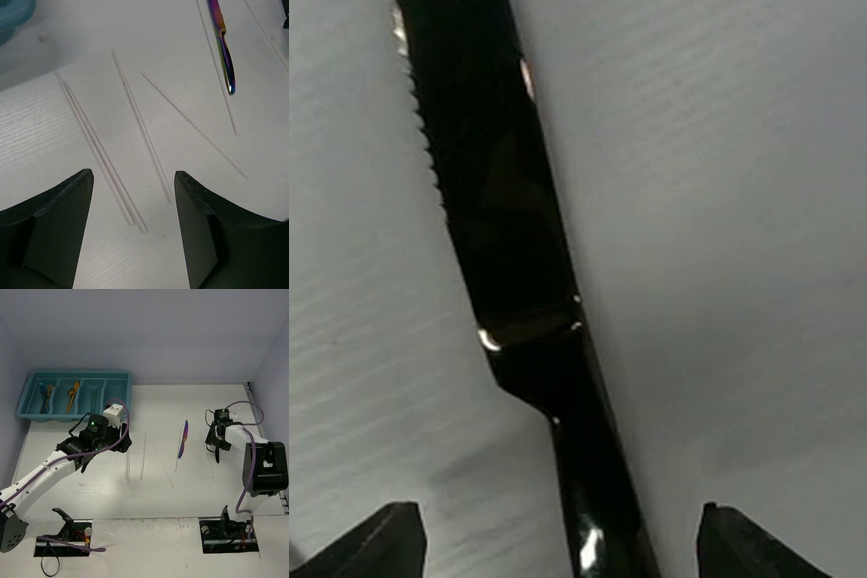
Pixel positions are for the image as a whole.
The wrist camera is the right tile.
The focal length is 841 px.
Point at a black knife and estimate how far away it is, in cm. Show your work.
Pixel: (521, 262)
Opposite edges: (488, 364), (590, 337)
Size in the image = √((590 − 488)² + (364 − 337)²) = 106 px
Actual size ≈ 1.9 cm
Distance from the camera = focal length × actual size ÷ size in the image = 841 × 1.9 ÷ 106 = 15.1 cm
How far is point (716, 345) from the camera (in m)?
0.151
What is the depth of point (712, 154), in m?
0.140
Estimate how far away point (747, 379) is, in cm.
15.3
